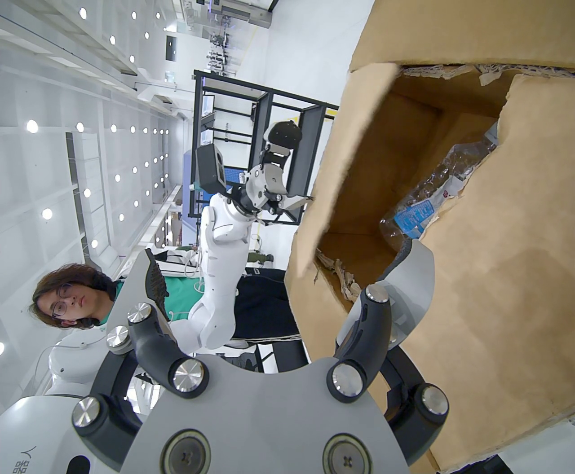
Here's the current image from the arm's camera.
Question: Please determine whether the point at (184, 312) is closer to the camera than the point at (308, 81). Return a boolean.
Answer: True

Question: Which is the more distant of the point at (428, 48) and the point at (314, 86)?
Answer: The point at (314, 86).

Question: Estimate depth: the point at (149, 191). Round it.
Answer: 5.9 meters.

Question: Does the point at (260, 16) or the point at (325, 60) sit farther from the camera?
Answer: The point at (260, 16).

